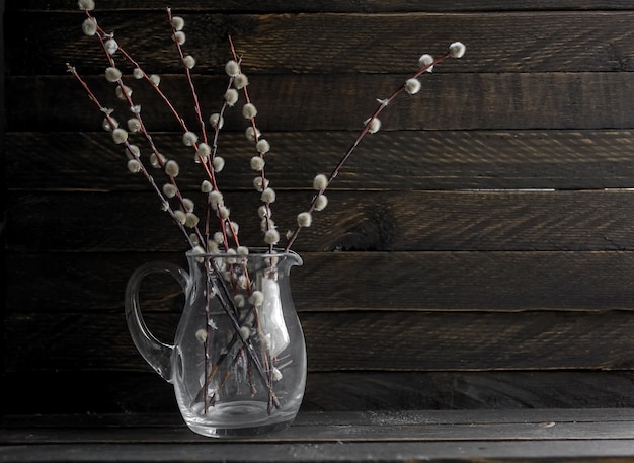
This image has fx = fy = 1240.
Question: Work out how long the pitcher handle is.
Answer: 0.110 m

Question: Quick check: width of the glass pitcher?
Answer: 0.169 m

Question: For my lab report, what is the width of the pitcher handle?
Answer: 0.061 m

Question: The pitcher handle — depth?
Answer: 1.161 m

